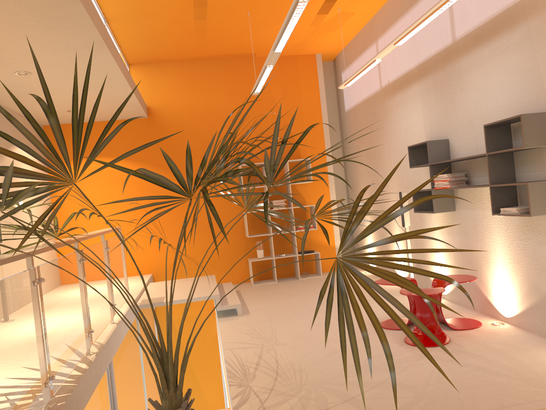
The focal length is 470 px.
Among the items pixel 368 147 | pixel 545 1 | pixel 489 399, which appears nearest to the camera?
pixel 489 399

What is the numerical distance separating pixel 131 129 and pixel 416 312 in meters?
5.51

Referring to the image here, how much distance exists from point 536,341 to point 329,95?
6.02 metres

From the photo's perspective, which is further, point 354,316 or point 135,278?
point 135,278

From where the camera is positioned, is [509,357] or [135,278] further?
[135,278]

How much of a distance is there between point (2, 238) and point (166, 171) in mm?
2870

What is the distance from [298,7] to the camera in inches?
140

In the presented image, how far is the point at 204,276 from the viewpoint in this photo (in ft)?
24.0

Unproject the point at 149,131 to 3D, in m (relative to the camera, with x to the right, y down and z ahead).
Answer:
(-2.06, -1.23, 7.90)

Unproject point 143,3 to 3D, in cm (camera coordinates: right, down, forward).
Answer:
(-154, -238, 560)

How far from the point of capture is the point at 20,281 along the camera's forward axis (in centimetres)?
236

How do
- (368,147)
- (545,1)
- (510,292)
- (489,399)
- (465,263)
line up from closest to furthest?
(489,399), (545,1), (510,292), (465,263), (368,147)

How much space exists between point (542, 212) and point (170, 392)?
9.84 feet

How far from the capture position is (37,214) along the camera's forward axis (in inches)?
274

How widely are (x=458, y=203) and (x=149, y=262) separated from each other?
198 inches

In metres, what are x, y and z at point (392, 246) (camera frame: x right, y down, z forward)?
(1.77, 0.62, 7.00)

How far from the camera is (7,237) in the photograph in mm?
5802

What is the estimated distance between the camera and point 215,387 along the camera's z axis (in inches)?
317

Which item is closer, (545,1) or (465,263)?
(545,1)

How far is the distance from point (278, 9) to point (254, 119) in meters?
2.28

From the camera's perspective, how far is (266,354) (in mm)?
4279

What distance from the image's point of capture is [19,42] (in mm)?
4059

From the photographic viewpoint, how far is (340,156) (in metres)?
8.92
